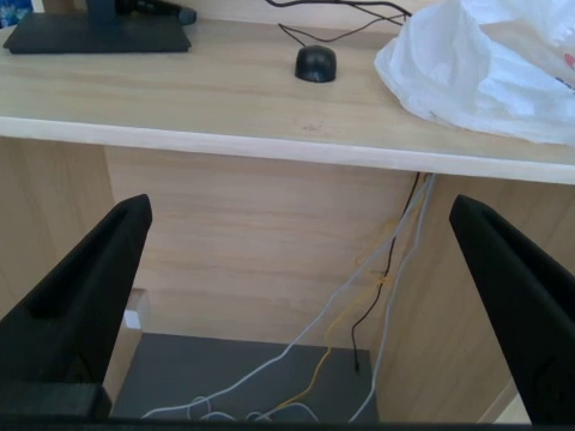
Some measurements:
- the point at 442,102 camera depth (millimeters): 387
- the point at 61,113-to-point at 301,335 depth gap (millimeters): 900
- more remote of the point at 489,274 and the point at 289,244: point at 289,244
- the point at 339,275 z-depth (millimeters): 1097
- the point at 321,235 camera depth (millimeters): 1014
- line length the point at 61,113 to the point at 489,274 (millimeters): 370
